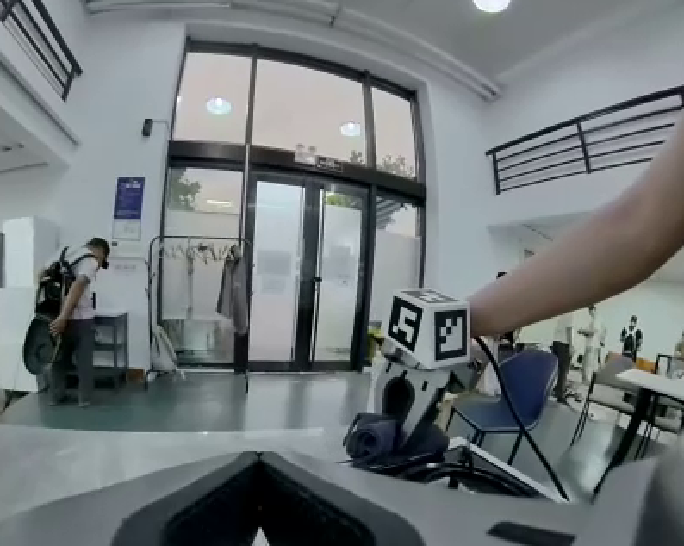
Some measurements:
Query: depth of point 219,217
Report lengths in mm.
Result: It's 2713mm away.
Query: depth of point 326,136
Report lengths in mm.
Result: It's 3354mm away.
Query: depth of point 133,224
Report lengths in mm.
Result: It's 2029mm away.
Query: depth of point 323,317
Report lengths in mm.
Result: It's 3217mm away.
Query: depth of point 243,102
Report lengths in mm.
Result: It's 2905mm away.
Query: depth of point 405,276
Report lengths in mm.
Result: It's 3817mm away.
